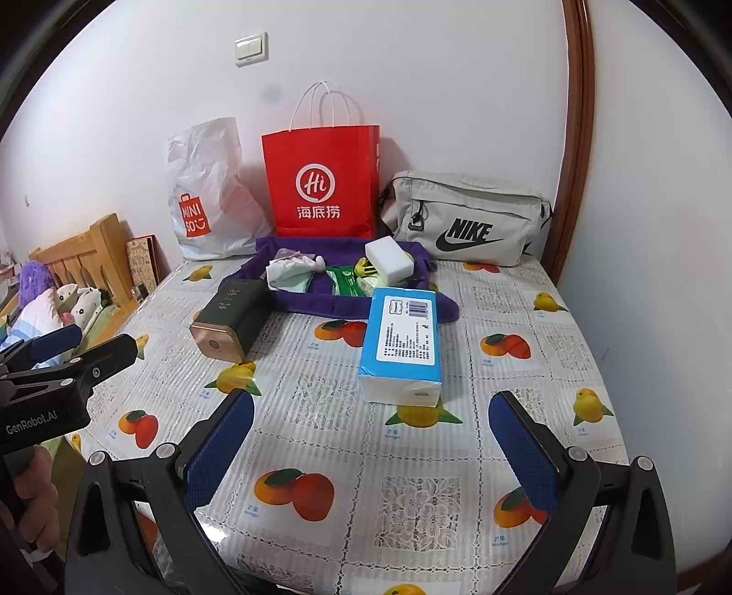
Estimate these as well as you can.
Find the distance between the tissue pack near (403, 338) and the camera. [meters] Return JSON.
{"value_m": 0.325}
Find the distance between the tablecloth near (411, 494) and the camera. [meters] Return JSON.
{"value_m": 0.232}
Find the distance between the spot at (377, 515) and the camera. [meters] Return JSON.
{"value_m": 0.215}
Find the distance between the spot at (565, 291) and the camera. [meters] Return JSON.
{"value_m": 0.648}
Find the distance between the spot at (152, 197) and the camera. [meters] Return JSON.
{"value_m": 0.667}
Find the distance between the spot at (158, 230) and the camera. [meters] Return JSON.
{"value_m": 0.740}
